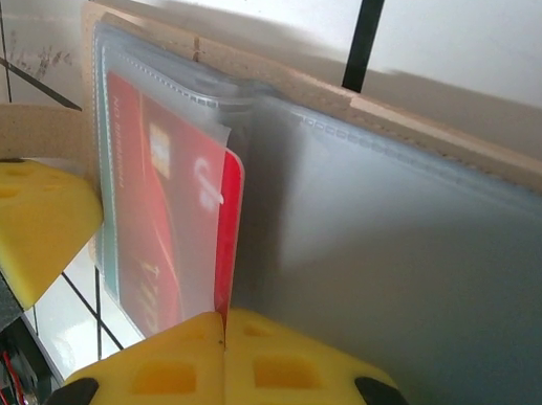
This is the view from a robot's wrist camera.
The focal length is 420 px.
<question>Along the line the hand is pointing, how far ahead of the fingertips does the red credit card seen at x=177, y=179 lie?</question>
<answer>It's 1.6 centimeters.</answer>
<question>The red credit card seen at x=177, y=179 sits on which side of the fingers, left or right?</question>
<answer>Left, no doubt.</answer>
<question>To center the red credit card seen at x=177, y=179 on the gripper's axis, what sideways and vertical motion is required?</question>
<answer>Move 1.1 centimeters to the left and 3.1 centimeters up.</answer>
